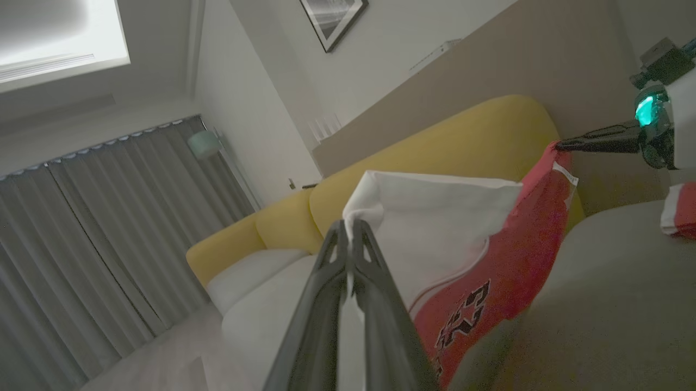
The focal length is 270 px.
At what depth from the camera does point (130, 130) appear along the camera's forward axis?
276.8cm

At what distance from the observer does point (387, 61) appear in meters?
1.348

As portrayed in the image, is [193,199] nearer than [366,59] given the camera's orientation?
No

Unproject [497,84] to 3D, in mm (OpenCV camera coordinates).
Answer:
(469, -385, 816)

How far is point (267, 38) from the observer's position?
5.666ft

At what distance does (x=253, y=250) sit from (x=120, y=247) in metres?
1.452

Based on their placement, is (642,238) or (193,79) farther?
(193,79)

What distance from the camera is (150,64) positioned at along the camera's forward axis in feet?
7.697

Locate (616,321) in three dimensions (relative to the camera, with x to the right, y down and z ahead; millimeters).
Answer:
(332, 142, 310)

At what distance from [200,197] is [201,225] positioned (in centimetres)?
31.9

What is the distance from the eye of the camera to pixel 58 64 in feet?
5.884

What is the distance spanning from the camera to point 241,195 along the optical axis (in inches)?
130.97

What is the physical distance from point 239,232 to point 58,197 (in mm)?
1813

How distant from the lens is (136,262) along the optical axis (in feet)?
8.767

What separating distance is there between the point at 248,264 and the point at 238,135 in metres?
1.321

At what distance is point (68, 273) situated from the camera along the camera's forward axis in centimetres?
237.8

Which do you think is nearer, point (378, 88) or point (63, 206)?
point (378, 88)
